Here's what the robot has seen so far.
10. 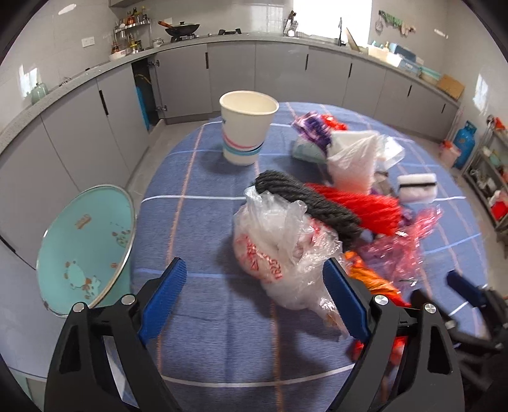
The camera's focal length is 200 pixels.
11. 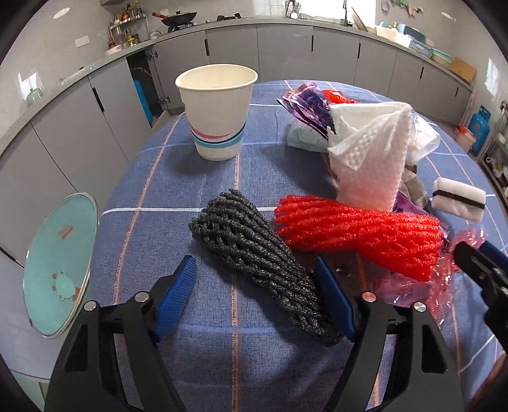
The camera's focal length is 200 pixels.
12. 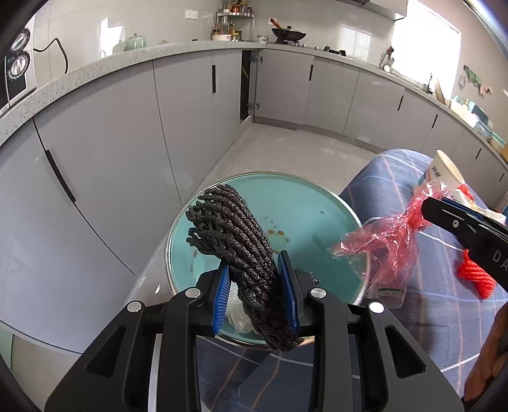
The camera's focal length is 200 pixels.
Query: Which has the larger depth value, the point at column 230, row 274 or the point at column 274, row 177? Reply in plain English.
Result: The more distant is the point at column 274, row 177.
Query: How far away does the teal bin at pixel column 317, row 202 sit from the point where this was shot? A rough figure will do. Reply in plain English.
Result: It's about 27 centimetres away.
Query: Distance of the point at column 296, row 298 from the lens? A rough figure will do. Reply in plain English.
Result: That's 7 centimetres.
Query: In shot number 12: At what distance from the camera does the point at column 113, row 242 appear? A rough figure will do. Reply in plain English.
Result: 50 centimetres.
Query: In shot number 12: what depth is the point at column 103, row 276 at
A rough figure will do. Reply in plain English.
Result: 46 centimetres, roughly.
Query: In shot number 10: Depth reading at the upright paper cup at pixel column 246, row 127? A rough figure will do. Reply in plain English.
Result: About 21 centimetres from the camera.
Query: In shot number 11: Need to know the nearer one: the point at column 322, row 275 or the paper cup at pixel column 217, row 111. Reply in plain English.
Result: The point at column 322, row 275 is nearer the lens.
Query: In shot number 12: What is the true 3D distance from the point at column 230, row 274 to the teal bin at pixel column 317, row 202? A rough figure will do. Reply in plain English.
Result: Just about 20 centimetres.
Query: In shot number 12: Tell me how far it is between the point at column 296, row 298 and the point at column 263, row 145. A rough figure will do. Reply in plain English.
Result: Just about 153 centimetres.
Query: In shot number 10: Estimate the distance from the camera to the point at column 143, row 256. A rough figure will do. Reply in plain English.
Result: The camera is 16 centimetres from the point at column 143, row 256.
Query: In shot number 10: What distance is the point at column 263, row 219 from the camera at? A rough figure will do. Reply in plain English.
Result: The depth is 14 centimetres.
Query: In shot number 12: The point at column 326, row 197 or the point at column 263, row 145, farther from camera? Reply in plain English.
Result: The point at column 263, row 145 is more distant.
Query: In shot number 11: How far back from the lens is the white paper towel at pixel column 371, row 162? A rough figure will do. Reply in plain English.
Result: Maybe 10 centimetres.
